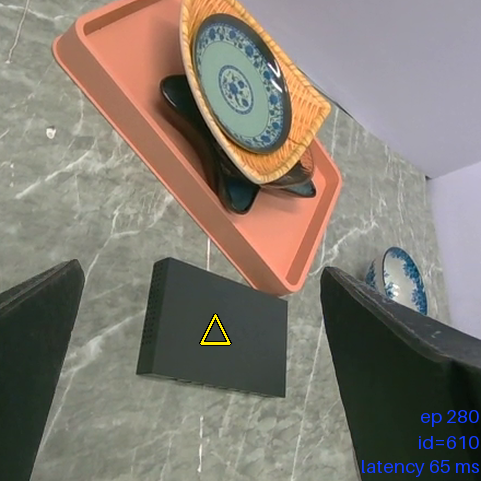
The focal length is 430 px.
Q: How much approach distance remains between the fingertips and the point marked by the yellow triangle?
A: 0.092 m
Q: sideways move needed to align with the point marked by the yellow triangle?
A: right by 0.005 m
